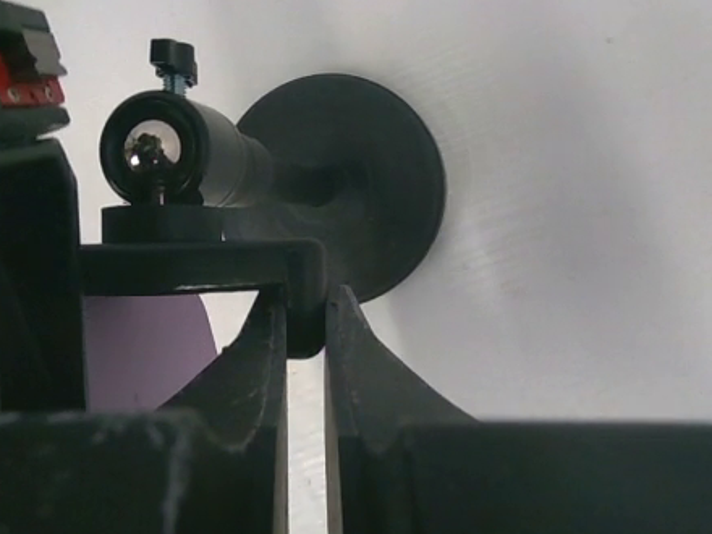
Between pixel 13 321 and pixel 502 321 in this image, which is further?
pixel 502 321

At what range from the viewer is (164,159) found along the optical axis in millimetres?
138

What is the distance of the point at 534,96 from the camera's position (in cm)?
28.9

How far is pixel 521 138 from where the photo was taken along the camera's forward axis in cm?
29.0

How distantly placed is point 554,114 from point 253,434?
0.837 ft

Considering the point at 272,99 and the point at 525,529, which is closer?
the point at 525,529

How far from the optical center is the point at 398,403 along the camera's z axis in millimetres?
83

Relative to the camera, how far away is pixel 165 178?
138 millimetres

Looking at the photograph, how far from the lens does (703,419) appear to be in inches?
10.72

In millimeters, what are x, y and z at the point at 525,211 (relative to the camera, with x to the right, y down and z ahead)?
(76, -26, 290)

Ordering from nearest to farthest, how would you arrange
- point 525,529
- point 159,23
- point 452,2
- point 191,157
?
point 525,529 < point 191,157 < point 452,2 < point 159,23

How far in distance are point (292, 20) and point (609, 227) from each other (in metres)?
0.184

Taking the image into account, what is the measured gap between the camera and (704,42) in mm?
274

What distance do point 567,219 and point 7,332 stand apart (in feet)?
0.787

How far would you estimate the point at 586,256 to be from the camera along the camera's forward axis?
0.283 metres

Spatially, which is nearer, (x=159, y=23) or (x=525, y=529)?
(x=525, y=529)

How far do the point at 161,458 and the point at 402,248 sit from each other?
0.865ft

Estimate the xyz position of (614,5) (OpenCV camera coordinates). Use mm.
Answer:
(115, -117, 282)

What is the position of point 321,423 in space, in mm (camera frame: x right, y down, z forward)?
(-17, 75, 310)

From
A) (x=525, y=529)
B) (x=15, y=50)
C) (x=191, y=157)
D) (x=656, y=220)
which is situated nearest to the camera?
(x=525, y=529)

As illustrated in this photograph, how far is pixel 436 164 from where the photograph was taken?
0.964 ft

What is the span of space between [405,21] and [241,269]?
0.708 ft

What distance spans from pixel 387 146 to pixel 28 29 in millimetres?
214
